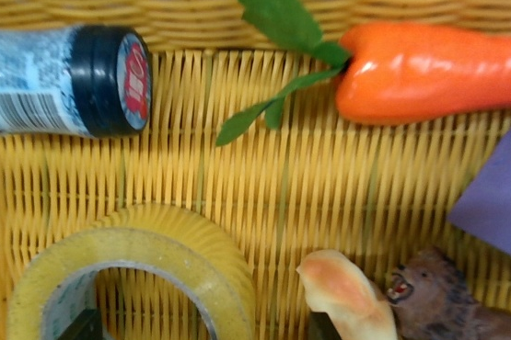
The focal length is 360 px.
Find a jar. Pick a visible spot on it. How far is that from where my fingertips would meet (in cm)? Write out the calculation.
Where the fingertips would meet: pixel (208, 320), depth ≈ 16.4 cm
Jar: pixel (37, 81), depth ≈ 13.8 cm
Forward = object depth - fingertip depth = 13.8 - 16.4 = -2.6 cm
Right of the fingertips ≈ -6.6 cm
Down from the fingertips ≈ -10.3 cm
Straight-line distance = √(forward² + right² + down²) = √((-2.6)² + (-6.6)² + (-10.3)²) = 12.5 cm
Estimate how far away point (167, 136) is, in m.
0.186
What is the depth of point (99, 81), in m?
0.138
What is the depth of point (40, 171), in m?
0.197
